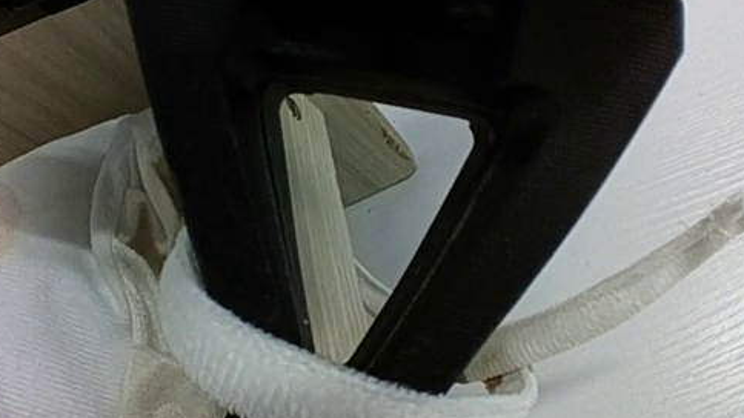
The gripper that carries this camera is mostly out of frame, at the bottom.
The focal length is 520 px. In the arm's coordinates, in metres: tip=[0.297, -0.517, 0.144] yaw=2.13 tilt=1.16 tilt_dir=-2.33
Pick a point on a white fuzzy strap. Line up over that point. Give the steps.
White fuzzy strap: at (317, 381)
Where the gripper would land: (330, 403)
Gap right in the image: about 0.019 m, ignoring height (the point only appears left of the landing spot because of the viewpoint)
Gap up in the image: about -0.002 m
Image right, in the arm's axes = (cos(yaw), sin(yaw)) = (cos(2.13), sin(2.13)) = (-0.531, 0.848)
Image up, in the arm's axes = (-sin(yaw), cos(yaw)) = (-0.848, -0.531)
Move = gap right * image right + gap up * image up = 0.019 * (-0.531, 0.848) + (-0.002) * (-0.848, -0.531) = (-0.008, 0.017) m
Target = tip + move = (0.297, -0.517) + (-0.008, 0.017) = (0.289, -0.500) m
Distance to move = sqrt((-0.008)^2 + 0.017^2) = 0.019 m
Lined up before the move (within 0.02 m)? 0.019 < 0.02, so yes
